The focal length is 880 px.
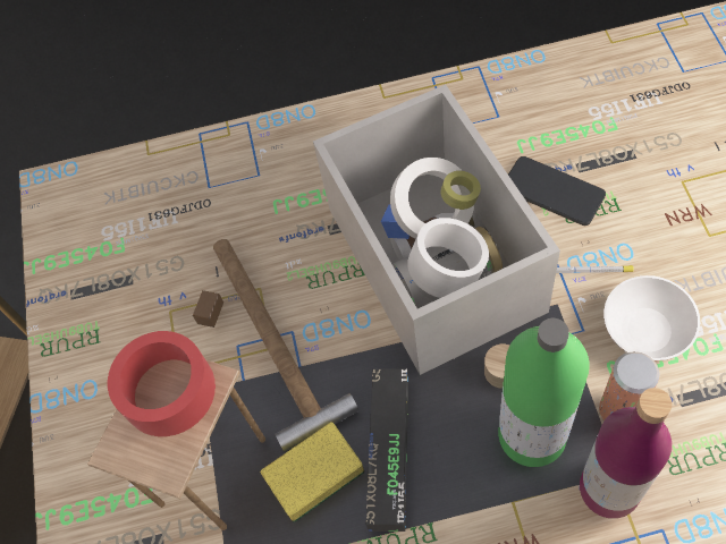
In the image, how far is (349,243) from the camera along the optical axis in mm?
1275

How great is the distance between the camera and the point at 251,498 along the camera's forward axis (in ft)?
3.71

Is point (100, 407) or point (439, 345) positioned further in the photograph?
point (100, 407)

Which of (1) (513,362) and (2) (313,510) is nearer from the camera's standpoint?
(1) (513,362)

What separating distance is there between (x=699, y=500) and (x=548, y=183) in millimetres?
496

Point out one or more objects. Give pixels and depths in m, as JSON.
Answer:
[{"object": "block", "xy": [208, 308], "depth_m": 1.237}, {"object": "bowl", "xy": [651, 317], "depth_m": 1.188}, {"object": "sponge", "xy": [312, 472], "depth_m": 1.104}]

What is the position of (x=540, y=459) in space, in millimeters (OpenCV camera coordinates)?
(219, 232, 1084)

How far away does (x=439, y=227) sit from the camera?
3.719 feet

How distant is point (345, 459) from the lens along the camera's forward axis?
43.58 inches

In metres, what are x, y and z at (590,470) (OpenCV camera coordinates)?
(0.260, 0.228, 1.002)

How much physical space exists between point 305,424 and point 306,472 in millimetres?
65

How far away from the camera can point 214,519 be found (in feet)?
3.50

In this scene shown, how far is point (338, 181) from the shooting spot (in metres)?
1.15

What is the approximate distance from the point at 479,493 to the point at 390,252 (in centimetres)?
37.1

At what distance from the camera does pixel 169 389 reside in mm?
983

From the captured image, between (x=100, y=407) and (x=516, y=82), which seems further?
(x=516, y=82)

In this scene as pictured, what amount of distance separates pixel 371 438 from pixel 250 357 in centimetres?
22.1

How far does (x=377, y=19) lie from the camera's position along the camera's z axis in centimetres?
263.8
